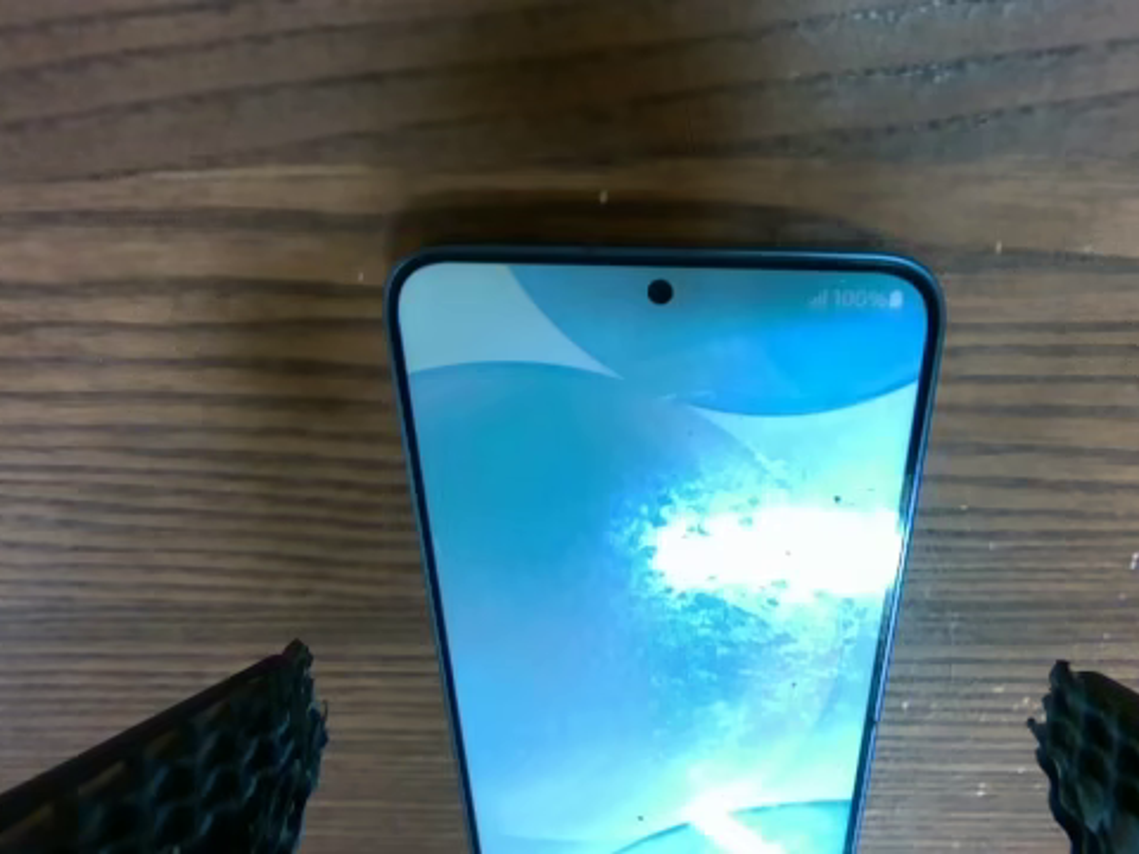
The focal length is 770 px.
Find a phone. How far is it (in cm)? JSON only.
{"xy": [667, 399], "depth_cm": 10.7}
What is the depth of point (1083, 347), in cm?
11.4
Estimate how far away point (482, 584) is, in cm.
12.2
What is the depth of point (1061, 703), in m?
0.093
